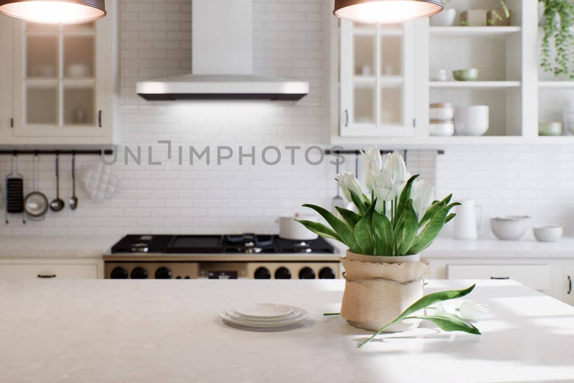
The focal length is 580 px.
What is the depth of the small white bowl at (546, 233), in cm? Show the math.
Opposite edges: (533, 233), (563, 233)
True span ≈ 18.9 cm
Span in the image = 563 − 533 = 30 px
Distance = focal length × true span ÷ span in the image = 580 × 18.9 ÷ 30 = 365.4 cm
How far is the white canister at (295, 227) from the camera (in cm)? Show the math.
Opposite edges: (278, 235), (317, 235)
True span ≈ 25.4 cm
Span in the image = 317 − 278 = 39 px
Distance = focal length × true span ÷ span in the image = 580 × 25.4 ÷ 39 = 377.7 cm
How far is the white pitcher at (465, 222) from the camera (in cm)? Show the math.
Opposite edges: (466, 199), (466, 240)
True span ≈ 27.2 cm
Span in the image = 240 − 199 = 41 px
Distance = focal length × true span ÷ span in the image = 580 × 27.2 ÷ 41 = 384.8 cm
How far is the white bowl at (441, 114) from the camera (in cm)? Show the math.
Opposite edges: (428, 114), (453, 113)
True span ≈ 16.2 cm
Span in the image = √((453 − 428)² + (114 − 113)²) = 25 px
Distance = focal length × true span ÷ span in the image = 580 × 16.2 ÷ 25 = 375.8 cm
